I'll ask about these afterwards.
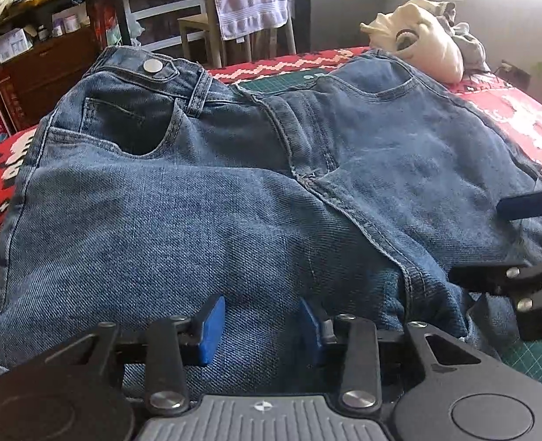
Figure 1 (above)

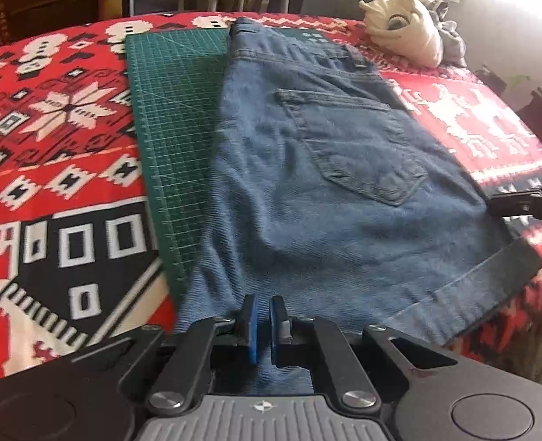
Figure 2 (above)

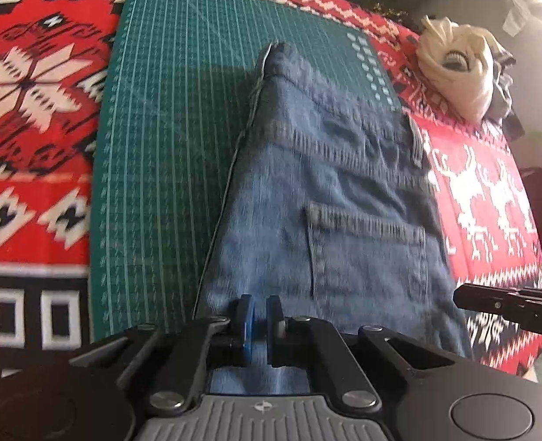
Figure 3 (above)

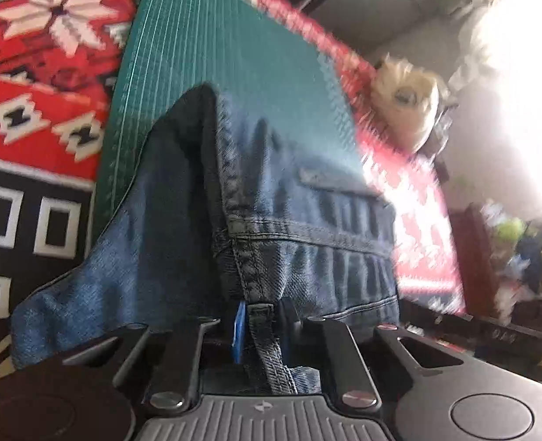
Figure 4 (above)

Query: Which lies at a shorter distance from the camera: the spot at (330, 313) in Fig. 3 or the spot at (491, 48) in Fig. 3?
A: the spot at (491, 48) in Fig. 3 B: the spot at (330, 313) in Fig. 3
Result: B: the spot at (330, 313) in Fig. 3
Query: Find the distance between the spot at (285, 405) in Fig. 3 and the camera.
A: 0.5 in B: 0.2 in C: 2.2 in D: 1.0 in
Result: C: 2.2 in
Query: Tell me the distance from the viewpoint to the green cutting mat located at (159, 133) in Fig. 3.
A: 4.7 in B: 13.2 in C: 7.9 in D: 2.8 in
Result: C: 7.9 in
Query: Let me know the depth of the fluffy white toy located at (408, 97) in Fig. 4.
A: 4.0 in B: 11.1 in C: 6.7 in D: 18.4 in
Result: D: 18.4 in
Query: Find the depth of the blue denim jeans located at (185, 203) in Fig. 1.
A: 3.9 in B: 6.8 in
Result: B: 6.8 in
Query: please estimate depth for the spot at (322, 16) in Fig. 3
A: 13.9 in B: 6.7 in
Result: A: 13.9 in
